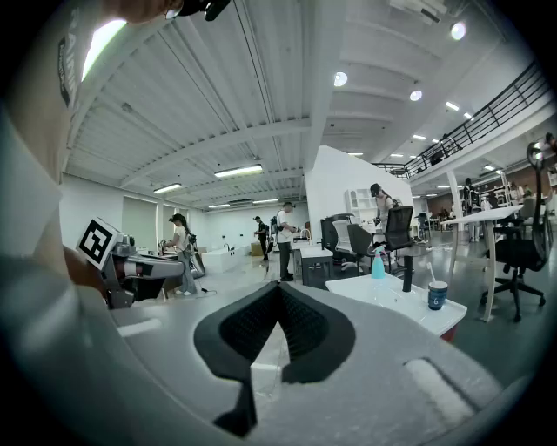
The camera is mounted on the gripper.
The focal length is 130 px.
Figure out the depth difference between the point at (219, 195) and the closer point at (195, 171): roughly 6.6 feet
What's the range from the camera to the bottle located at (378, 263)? roughly 2.2 feet
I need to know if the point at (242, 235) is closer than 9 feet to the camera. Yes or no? no
